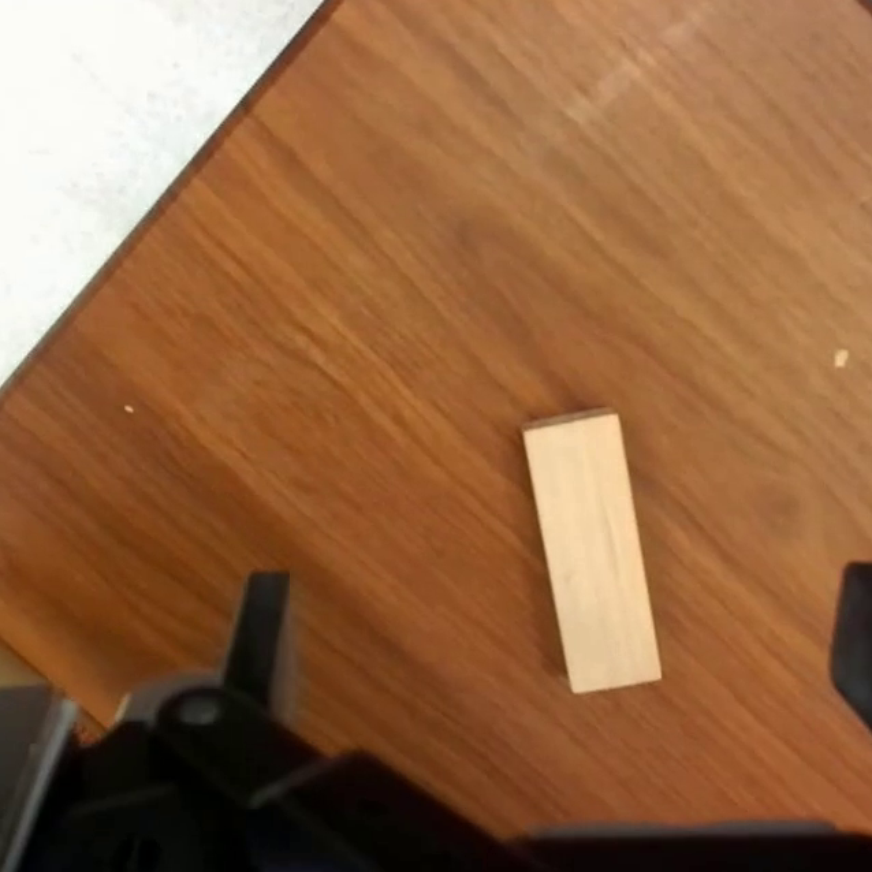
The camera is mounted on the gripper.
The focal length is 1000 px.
Input: Tell me the width of the block at column 578, row 466 in the real world.
a) 50mm
b) 30mm
Output: b) 30mm
Input: How far is the block at column 578, row 466 from me, looking through this camera?
a) 583mm
b) 1083mm
c) 313mm
Output: c) 313mm
Input: how long the block at column 578, row 466 in real life
a) 54mm
b) 91mm
Output: b) 91mm
